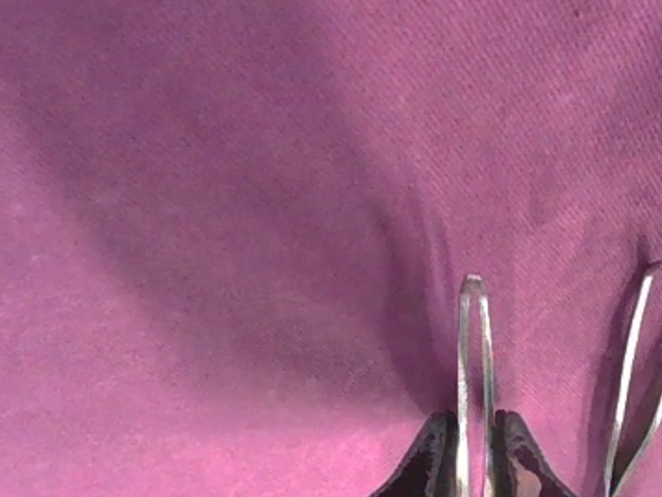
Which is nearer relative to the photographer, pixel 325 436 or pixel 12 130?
pixel 12 130

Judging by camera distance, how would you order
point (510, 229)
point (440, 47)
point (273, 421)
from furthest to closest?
point (273, 421), point (510, 229), point (440, 47)

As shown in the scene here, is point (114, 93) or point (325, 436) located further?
point (325, 436)

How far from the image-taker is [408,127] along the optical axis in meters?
0.102

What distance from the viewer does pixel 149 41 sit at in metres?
0.093

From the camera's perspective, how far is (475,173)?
108 mm

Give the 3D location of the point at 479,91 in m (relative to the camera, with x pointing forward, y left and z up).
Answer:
(0.099, -0.018, 0.019)

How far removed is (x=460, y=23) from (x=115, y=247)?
0.054 m

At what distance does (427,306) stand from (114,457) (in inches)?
2.53

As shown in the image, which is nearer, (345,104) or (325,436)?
(345,104)

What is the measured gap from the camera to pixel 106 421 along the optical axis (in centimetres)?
14.1

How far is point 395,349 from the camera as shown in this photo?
134 mm

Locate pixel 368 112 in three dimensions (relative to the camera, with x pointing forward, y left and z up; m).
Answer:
(0.101, -0.005, 0.016)

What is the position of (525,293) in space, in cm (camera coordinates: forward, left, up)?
(12.6, -3.1, -0.7)

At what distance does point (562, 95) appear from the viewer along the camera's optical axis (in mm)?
100

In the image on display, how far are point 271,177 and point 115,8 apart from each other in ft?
0.088

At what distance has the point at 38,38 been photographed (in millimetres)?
92

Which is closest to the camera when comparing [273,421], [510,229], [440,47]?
[440,47]

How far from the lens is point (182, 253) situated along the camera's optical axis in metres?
0.115

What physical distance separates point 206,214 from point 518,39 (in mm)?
46

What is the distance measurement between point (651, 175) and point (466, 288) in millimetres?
33

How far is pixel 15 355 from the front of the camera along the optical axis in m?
0.127

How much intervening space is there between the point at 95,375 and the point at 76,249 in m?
0.028
